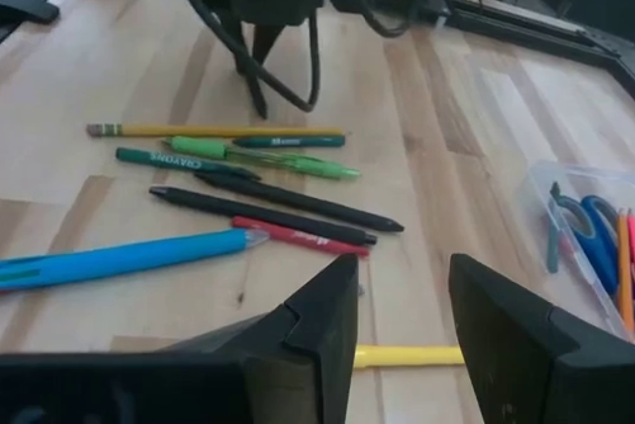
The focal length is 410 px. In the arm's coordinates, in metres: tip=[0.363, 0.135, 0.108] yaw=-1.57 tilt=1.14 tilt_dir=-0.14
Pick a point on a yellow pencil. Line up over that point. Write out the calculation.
Yellow pencil: pixel (402, 356)
Where the gripper would land: (311, 409)
Error right in the image ≈ 0.046 m
Error up in the image ≈ 0.029 m
Image right, in the arm's axes = (cos(yaw), sin(yaw)) = (cos(-1.57), sin(-1.57)) = (0.001, -1.000)
Image up, in the arm's axes = (-sin(yaw), cos(yaw)) = (1.000, 0.001)
Move = error right × image right + error up × image up = 0.046 × (0.001, -1.000) + 0.029 × (1.000, 0.001) = (0.029, -0.046) m
Target = tip + move = (0.363, 0.135) + (0.029, -0.046) = (0.392, 0.089) m
Distance to move = √(0.029² + (-0.046)²) = 0.054 m
Lined up to begin with (within 0.02 m)? 0.054 ≥ 0.02, so no
